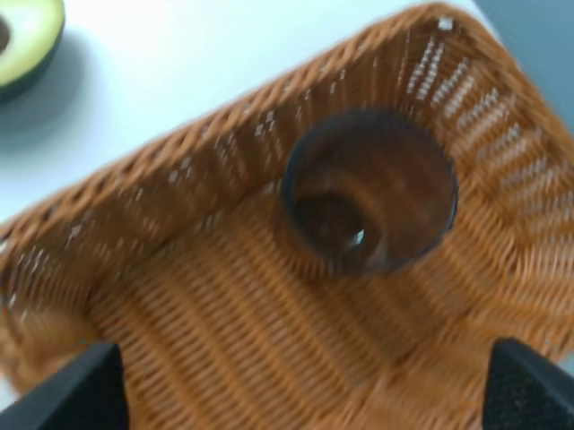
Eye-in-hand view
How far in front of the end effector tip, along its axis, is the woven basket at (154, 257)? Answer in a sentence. The along-axis distance from the fingertips to the woven basket at (154, 257) works out to 17.7 centimetres.
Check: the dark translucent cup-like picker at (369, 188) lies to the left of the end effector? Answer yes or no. No
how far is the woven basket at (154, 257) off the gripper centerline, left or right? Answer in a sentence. The side-to-side move that centers the gripper on the woven basket at (154, 257) is 7.8 centimetres left.
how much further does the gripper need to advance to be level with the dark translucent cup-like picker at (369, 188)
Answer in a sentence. The along-axis distance from the fingertips to the dark translucent cup-like picker at (369, 188) works out to 21.3 centimetres.
